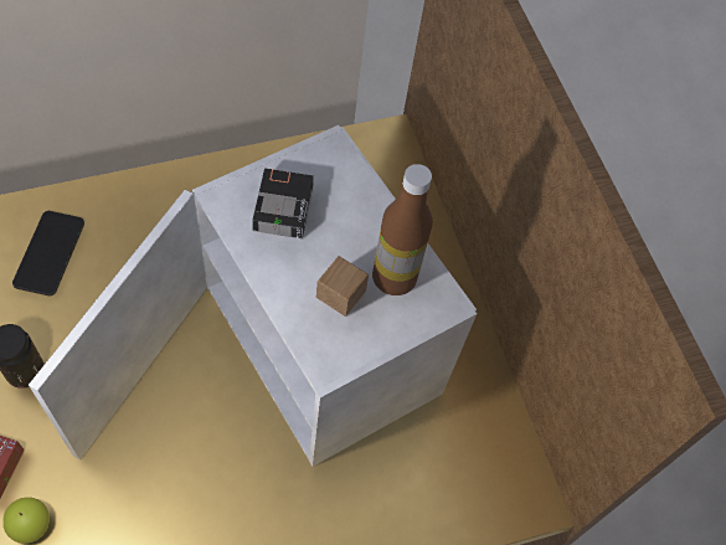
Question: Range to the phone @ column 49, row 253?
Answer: 4.9 ft

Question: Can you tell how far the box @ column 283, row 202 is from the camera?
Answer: 4.0 ft

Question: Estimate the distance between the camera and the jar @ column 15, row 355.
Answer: 4.3 ft

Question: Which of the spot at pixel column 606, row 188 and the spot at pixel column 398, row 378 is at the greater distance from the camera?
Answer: the spot at pixel column 398, row 378

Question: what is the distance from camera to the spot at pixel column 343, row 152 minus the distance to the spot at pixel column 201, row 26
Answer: -1.5 ft

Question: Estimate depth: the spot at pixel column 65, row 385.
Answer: 3.8 ft

